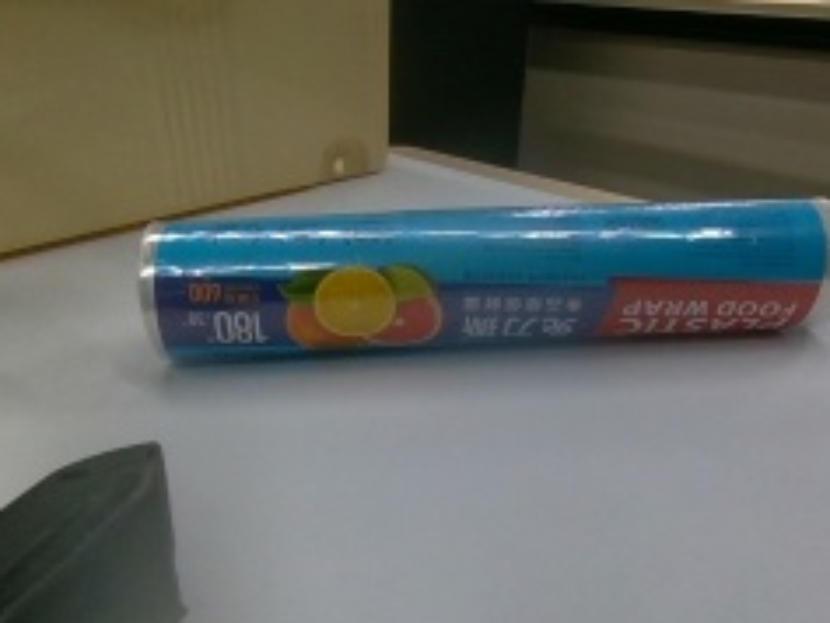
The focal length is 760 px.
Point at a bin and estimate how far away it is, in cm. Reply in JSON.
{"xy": [96, 106], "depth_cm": 43.2}
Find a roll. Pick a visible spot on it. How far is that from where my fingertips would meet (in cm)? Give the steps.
Where the fingertips would meet: pixel (528, 464), depth ~ 11.2 cm
Roll: pixel (499, 278), depth ~ 32.0 cm
Ahead = object depth - fingertip depth = 32.0 - 11.2 = 20.8 cm
Right of the fingertips ~ 0.4 cm
Down from the fingertips ~ -6.6 cm
Straight-line distance = sqrt(ahead**2 + right**2 + down**2) = sqrt(20.8**2 + 0.4**2 + (-6.6)**2) = 21.8 cm
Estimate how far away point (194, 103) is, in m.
0.47
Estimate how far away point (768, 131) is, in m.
1.44
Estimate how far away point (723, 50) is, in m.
1.43
